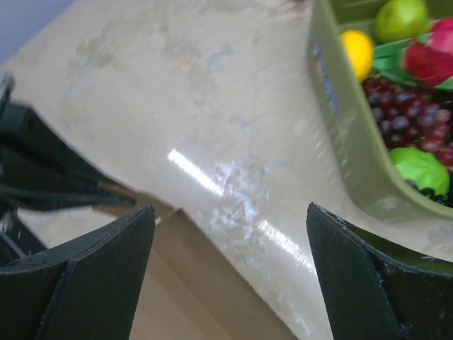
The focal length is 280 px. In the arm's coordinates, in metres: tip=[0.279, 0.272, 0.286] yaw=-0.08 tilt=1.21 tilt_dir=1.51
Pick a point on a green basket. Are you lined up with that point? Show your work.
Green basket: at (379, 191)
Spot straight below the gripper: (244, 248)
Offset right in the image ≈ 0.153 m
Offset up in the image ≈ 0.049 m
Image right, in the arm's axes = (cos(yaw), sin(yaw)) = (cos(-0.08), sin(-0.08)) = (0.997, -0.080)
Image up, in the arm's axes = (-sin(yaw), cos(yaw)) = (0.080, 0.997)
Move = offset right × image right + offset up × image up = 0.153 × (0.997, -0.080) + 0.049 × (0.080, 0.997) = (0.156, 0.037) m
Target = tip + move = (0.279, 0.272) + (0.156, 0.037) = (0.435, 0.309) m
Distance to move = √(0.156² + 0.037²) = 0.160 m
Lined up (within 0.02 m)? 0.160 ≥ 0.02, so no
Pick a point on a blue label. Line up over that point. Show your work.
Blue label: at (333, 103)
Spot straight below the gripper: (244, 248)
Offset right in the image ≈ 0.128 m
Offset up in the image ≈ 0.185 m
Image right, in the arm's axes = (cos(yaw), sin(yaw)) = (cos(-0.08), sin(-0.08)) = (0.997, -0.080)
Image up, in the arm's axes = (-sin(yaw), cos(yaw)) = (0.080, 0.997)
Move = offset right × image right + offset up × image up = 0.128 × (0.997, -0.080) + 0.185 × (0.080, 0.997) = (0.142, 0.174) m
Target = tip + move = (0.279, 0.272) + (0.142, 0.174) = (0.421, 0.446) m
Distance to move = √(0.142² + 0.174²) = 0.225 m
Lined up before the move (within 0.02 m)? 0.225 ≥ 0.02, so no
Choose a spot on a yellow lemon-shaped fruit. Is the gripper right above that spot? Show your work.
Yellow lemon-shaped fruit: at (357, 44)
Spot straight below the gripper: (244, 248)
Offset right in the image ≈ 0.174 m
Offset up in the image ≈ 0.280 m
Image right, in the arm's axes = (cos(yaw), sin(yaw)) = (cos(-0.08), sin(-0.08)) = (0.997, -0.080)
Image up, in the arm's axes = (-sin(yaw), cos(yaw)) = (0.080, 0.997)
Move = offset right × image right + offset up × image up = 0.174 × (0.997, -0.080) + 0.280 × (0.080, 0.997) = (0.196, 0.265) m
Target = tip + move = (0.279, 0.272) + (0.196, 0.265) = (0.475, 0.537) m
Distance to move = √(0.196² + 0.265²) = 0.330 m
Lined up (within 0.02 m)? 0.330 ≥ 0.02, so no
